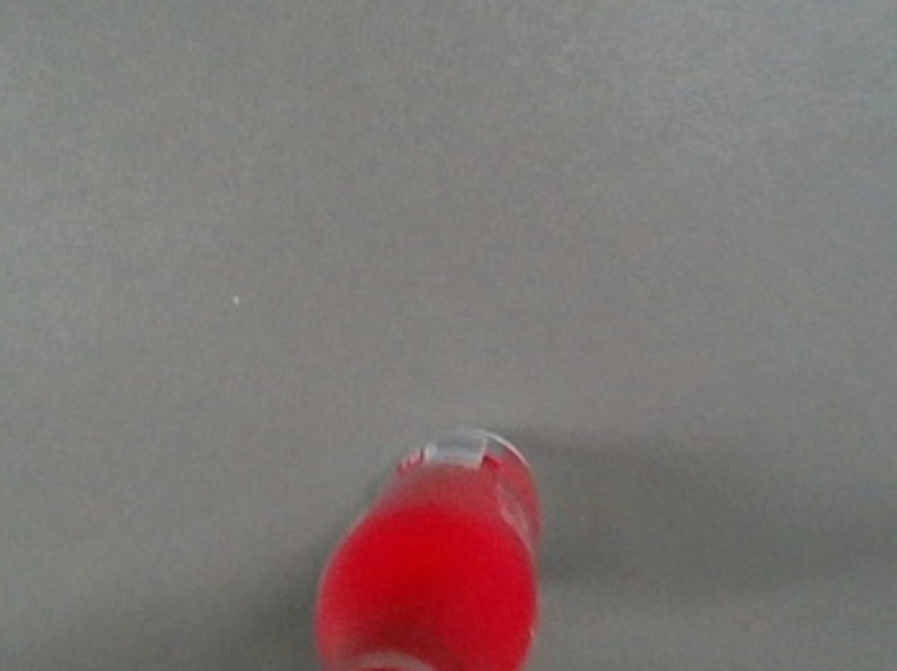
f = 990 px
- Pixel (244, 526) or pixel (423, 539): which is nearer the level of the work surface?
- pixel (244, 526)
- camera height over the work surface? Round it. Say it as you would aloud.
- thirty-two centimetres
